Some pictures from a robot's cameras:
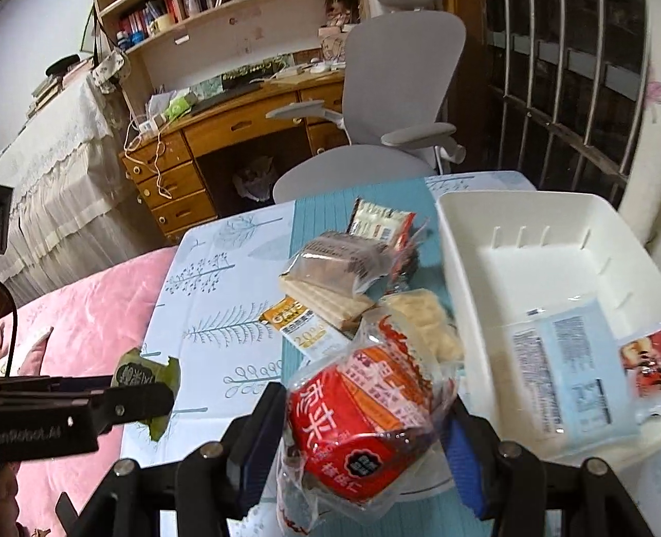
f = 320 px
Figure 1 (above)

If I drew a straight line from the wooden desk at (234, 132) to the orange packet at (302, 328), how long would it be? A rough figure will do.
109 centimetres
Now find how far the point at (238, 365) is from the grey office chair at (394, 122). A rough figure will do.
85 centimetres
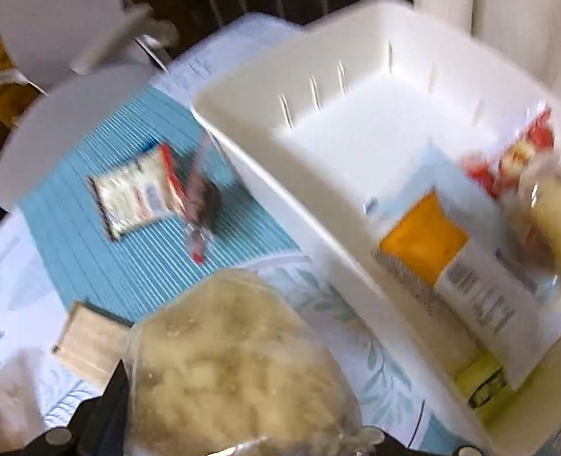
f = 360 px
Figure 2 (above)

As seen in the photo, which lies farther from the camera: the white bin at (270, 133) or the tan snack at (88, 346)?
the white bin
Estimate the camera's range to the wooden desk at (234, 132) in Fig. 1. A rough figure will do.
115 centimetres
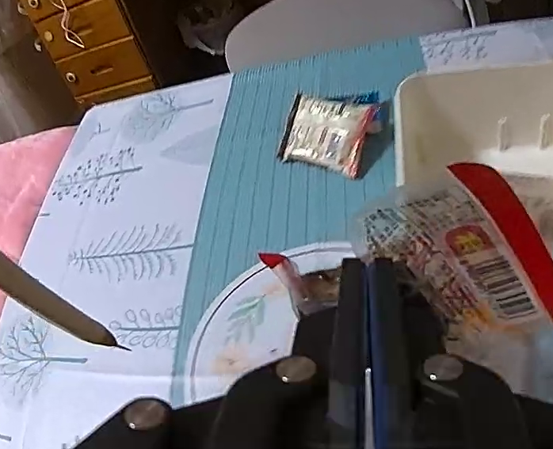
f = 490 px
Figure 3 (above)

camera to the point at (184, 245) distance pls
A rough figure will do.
43 centimetres
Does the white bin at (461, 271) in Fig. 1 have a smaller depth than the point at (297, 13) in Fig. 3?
yes
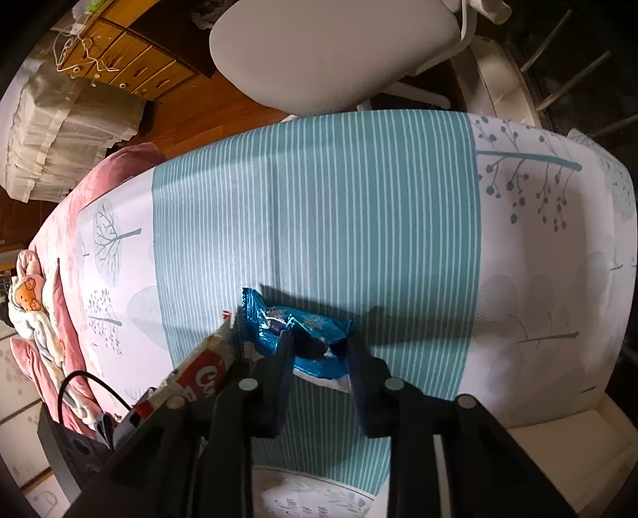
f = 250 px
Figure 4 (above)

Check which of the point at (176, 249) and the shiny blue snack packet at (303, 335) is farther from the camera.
the point at (176, 249)
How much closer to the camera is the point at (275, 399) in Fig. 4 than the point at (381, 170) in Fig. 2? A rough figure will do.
23 centimetres
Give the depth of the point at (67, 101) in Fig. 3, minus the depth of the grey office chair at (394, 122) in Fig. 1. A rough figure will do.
70 centimetres
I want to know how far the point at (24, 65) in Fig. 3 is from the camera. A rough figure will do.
141 centimetres
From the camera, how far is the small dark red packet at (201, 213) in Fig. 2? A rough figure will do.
26 centimetres
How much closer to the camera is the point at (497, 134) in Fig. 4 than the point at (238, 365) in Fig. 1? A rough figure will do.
24 centimetres
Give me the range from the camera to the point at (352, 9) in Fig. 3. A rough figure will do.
96 centimetres
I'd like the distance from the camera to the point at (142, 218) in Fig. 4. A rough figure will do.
17 centimetres
